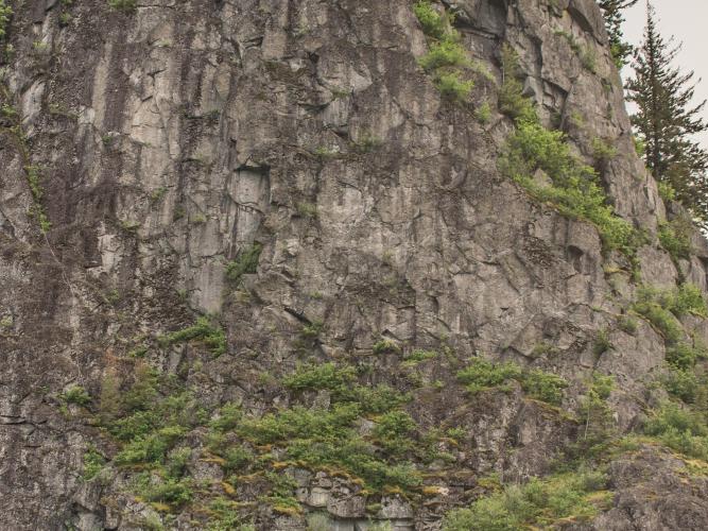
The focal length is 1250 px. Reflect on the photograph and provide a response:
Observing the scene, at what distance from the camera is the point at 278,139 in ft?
142

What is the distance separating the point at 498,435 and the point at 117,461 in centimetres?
1106

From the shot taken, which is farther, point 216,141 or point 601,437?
point 216,141

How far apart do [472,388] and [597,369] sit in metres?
4.15

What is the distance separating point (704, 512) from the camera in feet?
109

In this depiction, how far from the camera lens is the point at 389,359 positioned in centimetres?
3904

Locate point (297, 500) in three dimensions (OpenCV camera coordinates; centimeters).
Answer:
(-155, 647, 3452)

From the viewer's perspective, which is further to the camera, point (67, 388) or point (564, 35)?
point (564, 35)

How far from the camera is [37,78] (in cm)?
4484

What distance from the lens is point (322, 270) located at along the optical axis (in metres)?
40.8

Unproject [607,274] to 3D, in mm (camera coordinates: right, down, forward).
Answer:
(8327, 298, 42431)

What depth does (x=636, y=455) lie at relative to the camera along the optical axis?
35.5m

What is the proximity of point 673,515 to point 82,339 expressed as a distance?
714 inches

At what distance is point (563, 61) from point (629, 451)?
1857 cm

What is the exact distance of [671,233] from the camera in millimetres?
46564

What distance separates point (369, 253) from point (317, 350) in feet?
12.9

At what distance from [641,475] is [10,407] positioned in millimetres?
18111

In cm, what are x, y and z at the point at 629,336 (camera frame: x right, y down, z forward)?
(862, 222, 4045)

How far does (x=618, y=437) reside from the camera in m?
37.0

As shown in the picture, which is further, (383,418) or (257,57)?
(257,57)

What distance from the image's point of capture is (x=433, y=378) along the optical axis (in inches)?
1516
